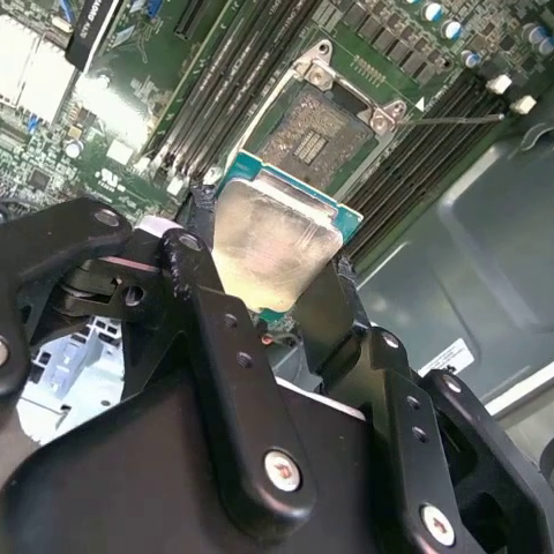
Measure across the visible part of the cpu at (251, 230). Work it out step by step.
Physical size: about 4.0 cm
Endpoints: (214, 210), (319, 268)
Apparent size = sqrt((319 - 214)^2 + (268 - 210)^2) = 120 px
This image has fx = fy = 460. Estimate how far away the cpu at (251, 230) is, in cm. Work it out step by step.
Depth = focal length * physical size / apparent size = 460 * 4.0 / 120 = 15.3 cm
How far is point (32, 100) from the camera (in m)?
0.258
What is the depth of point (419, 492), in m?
0.071
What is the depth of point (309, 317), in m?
0.146
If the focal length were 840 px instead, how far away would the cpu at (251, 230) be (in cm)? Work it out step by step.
Depth = focal length * physical size / apparent size = 840 * 4.0 / 120 = 28.0 cm
